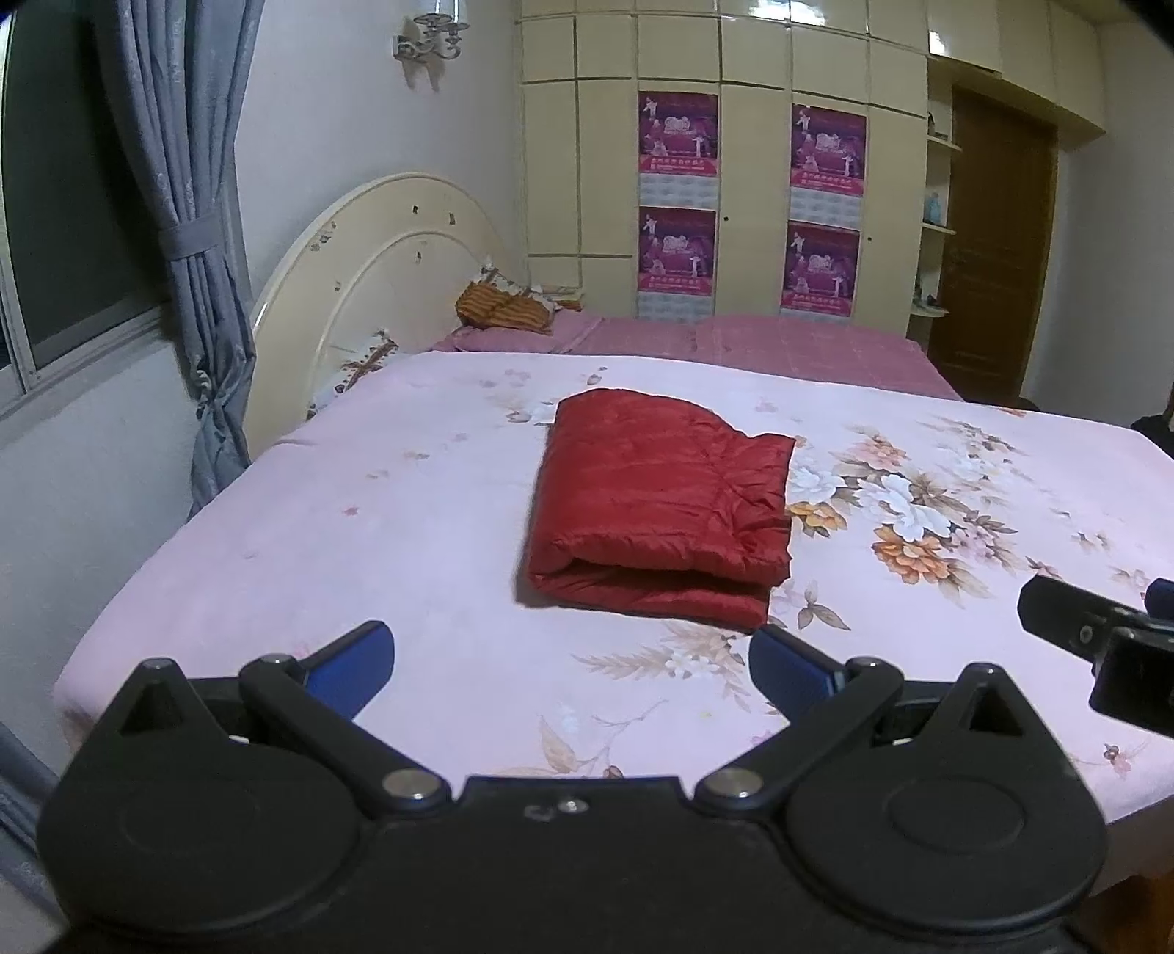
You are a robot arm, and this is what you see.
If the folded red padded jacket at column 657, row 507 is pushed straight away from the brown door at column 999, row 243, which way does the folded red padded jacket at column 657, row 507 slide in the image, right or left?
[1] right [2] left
2
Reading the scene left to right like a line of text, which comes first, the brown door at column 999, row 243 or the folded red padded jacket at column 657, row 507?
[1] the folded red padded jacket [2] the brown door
1
